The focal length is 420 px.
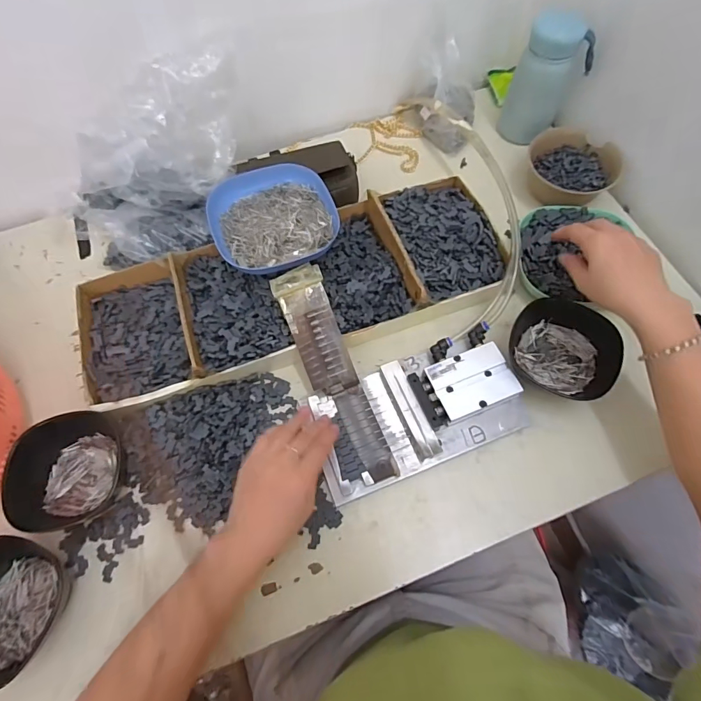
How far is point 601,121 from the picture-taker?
0.545 m

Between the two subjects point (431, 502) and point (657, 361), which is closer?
point (657, 361)

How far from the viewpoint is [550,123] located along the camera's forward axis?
0.591 m

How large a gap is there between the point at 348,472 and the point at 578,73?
0.580 meters

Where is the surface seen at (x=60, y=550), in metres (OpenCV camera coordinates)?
(-0.282, 0.194, 0.409)

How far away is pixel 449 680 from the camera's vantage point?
30.7cm

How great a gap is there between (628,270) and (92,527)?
560 mm

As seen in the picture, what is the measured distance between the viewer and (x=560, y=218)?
1.707 feet

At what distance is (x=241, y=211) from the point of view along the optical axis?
501 mm

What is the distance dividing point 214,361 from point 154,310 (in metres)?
0.124

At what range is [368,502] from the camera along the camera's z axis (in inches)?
16.40

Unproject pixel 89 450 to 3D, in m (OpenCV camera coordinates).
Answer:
(-0.272, 0.104, 0.437)

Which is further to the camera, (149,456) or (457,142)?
(457,142)

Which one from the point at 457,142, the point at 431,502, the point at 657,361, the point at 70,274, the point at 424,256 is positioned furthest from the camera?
the point at 457,142

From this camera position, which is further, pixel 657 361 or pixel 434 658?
pixel 657 361

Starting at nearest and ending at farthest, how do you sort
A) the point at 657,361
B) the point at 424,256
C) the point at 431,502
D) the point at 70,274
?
the point at 657,361 → the point at 431,502 → the point at 424,256 → the point at 70,274

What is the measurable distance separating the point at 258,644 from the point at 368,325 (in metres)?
0.321

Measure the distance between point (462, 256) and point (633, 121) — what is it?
263mm

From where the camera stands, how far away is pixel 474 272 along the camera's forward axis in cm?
49.2

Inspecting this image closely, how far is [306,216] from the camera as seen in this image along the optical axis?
0.500 meters

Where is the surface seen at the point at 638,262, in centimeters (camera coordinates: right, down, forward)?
(25.7, -7.8, 37.6)

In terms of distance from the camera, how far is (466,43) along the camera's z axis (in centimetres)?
59.2

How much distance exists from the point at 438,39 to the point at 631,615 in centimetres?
96.5
